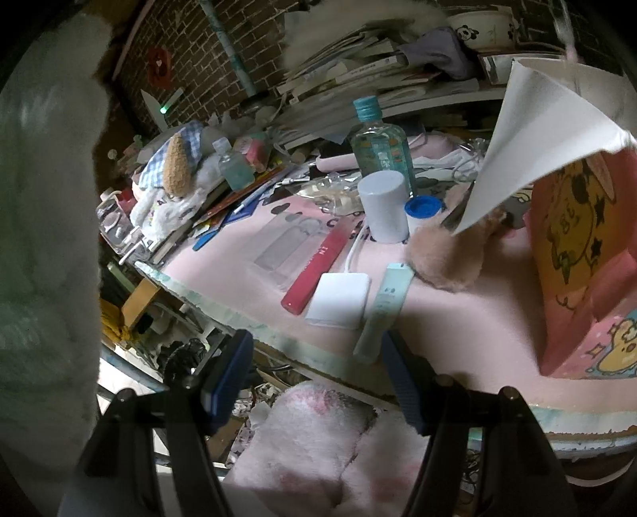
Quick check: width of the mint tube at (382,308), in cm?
1.7cm

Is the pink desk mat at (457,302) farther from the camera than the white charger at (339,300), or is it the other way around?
the white charger

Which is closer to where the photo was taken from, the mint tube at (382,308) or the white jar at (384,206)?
the mint tube

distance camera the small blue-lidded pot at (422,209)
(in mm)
170mm

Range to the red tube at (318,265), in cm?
19.9cm

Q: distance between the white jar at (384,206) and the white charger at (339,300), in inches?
3.1in

